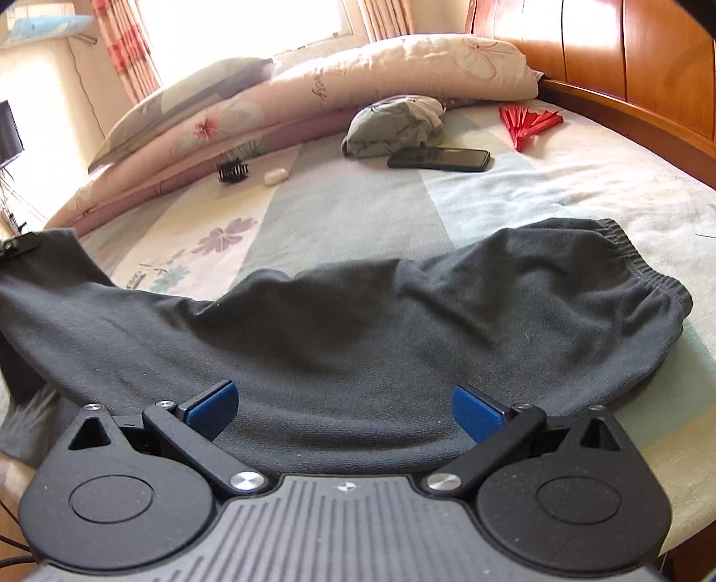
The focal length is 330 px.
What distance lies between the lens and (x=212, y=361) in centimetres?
23.2

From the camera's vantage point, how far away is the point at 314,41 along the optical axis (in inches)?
73.76

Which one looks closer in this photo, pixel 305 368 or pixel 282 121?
pixel 305 368

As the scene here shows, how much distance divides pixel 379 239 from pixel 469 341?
0.168m

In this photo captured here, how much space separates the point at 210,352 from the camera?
240mm

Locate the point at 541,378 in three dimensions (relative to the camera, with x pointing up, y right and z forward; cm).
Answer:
(-4.4, 12.0, 17.8)

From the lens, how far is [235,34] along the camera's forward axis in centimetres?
179.5

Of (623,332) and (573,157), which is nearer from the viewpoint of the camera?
(623,332)

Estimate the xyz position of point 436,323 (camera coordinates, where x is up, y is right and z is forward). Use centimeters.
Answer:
(-1.1, 6.4, 23.5)

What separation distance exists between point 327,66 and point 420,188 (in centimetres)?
56.4

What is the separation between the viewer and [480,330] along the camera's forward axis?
217 mm

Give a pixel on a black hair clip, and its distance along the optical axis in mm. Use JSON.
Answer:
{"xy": [232, 171], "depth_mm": 700}

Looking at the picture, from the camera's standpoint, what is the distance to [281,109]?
725 millimetres

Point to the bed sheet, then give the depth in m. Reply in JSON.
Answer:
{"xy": [358, 211], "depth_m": 0.411}

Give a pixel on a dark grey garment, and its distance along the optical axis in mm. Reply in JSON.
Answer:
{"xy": [358, 323], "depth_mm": 256}

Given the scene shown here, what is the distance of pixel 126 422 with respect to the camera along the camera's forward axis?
78 mm

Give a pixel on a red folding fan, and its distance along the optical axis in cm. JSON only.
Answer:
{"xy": [530, 121], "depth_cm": 51.2}

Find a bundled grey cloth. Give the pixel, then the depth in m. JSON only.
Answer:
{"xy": [394, 128], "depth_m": 0.522}

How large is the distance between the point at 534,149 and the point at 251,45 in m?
2.451

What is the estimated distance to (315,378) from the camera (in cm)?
22.9

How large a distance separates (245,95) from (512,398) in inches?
35.68

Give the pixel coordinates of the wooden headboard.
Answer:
(627, 58)

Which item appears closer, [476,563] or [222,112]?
[476,563]
